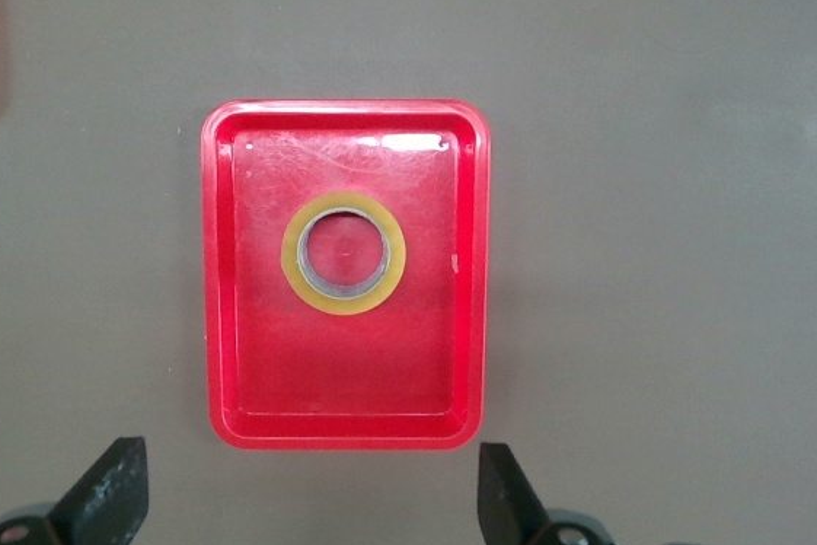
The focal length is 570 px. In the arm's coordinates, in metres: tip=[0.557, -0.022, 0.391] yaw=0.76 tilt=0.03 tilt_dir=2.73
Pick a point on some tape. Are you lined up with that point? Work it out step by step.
Tape: pixel (340, 299)
Spot straight below the gripper: (345, 276)
Offset right in the image ≈ -0.004 m
Offset up in the image ≈ -0.014 m
Image right, in the arm's axes = (cos(yaw), sin(yaw)) = (cos(0.76), sin(0.76)) = (0.725, 0.689)
Image up, in the arm's axes = (-sin(yaw), cos(yaw)) = (-0.689, 0.725)
Move = offset right · image right + offset up · image up = -0.004 · (0.725, 0.689) + (-0.014) · (-0.689, 0.725) = (0.007, -0.013) m
New position = tip + move = (0.557, -0.022) + (0.007, -0.013) = (0.564, -0.035) m
Distance to move = √(0.007² + (-0.013)²) = 0.015 m
Lined up (within 0.02 m)? 0.015 < 0.02, so yes
